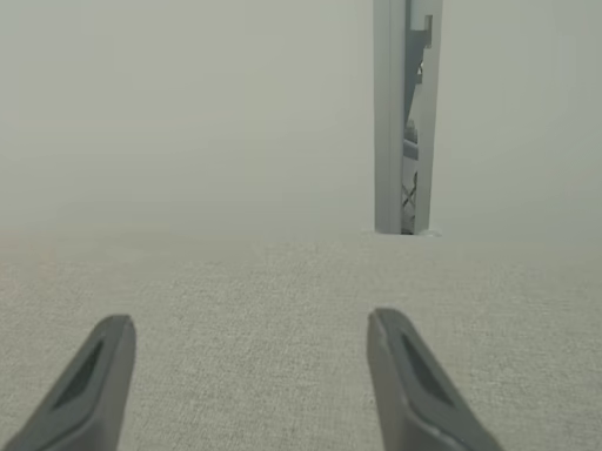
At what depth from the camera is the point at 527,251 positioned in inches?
16.56

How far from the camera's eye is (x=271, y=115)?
74.4 cm

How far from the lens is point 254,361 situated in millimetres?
306

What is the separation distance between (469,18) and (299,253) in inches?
14.76

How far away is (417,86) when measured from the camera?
0.702 metres

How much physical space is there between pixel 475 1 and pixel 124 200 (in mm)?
515

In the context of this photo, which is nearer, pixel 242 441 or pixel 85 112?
pixel 242 441

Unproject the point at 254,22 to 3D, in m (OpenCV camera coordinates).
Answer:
(-0.057, -0.238, 0.705)

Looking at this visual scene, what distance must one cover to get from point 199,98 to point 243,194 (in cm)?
13.8

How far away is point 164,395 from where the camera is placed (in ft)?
0.926

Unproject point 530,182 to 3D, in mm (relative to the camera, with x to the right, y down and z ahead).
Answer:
(267, -49, 716)

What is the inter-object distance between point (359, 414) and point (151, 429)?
9.8 cm

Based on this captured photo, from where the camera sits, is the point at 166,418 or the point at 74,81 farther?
the point at 74,81

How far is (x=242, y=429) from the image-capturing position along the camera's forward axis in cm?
25.9

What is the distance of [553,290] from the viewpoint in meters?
0.368

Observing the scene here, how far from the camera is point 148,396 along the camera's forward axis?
0.927ft

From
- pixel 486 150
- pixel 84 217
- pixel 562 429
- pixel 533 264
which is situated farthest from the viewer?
pixel 84 217

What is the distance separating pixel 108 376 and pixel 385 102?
26.13 inches

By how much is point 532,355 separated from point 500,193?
1.503 feet

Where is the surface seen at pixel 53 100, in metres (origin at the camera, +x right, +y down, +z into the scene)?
(-0.344, -0.174, 0.793)

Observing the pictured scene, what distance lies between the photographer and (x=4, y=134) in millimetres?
831

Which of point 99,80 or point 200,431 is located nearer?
point 200,431

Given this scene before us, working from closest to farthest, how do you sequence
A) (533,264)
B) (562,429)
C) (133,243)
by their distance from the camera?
(562,429), (533,264), (133,243)
